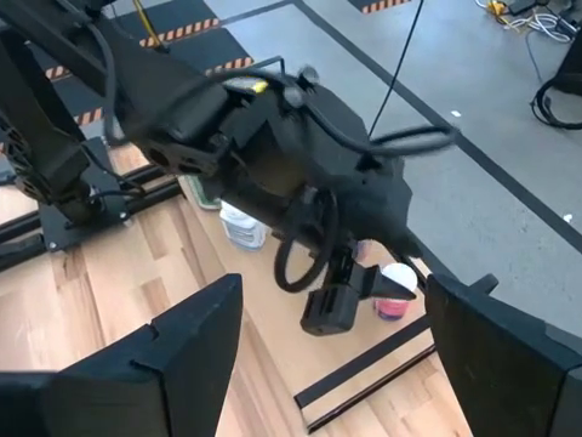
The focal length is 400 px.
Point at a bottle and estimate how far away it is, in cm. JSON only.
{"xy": [244, 228], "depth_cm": 49.3}
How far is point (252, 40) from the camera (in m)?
2.509
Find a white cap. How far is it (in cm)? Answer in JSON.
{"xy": [397, 271], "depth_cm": 37.7}
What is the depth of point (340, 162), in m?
0.261
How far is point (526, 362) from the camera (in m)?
0.067
